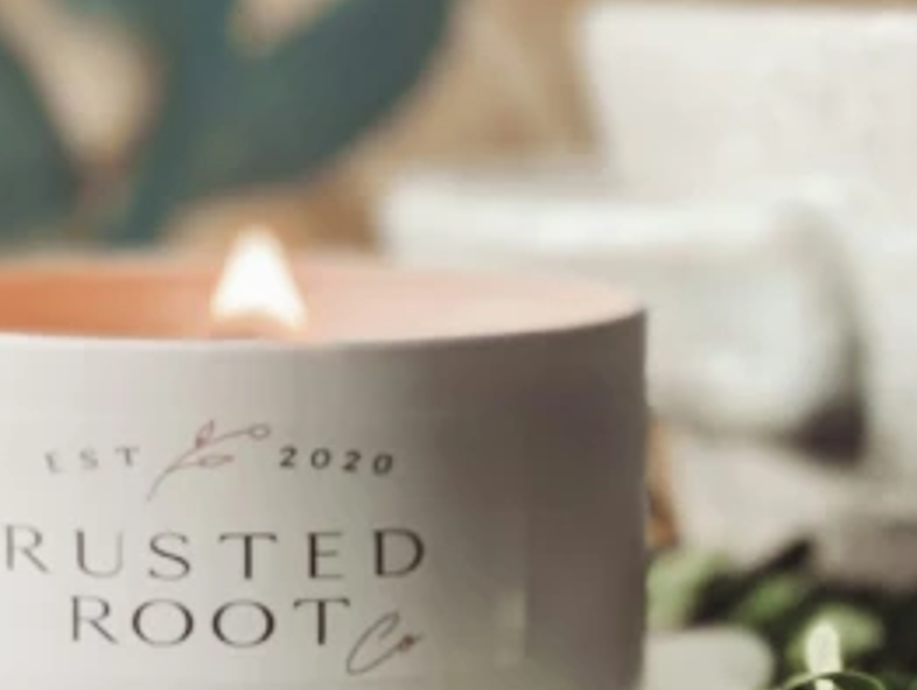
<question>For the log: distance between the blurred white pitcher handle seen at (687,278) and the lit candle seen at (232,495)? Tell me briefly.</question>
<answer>Just about 11 centimeters.</answer>
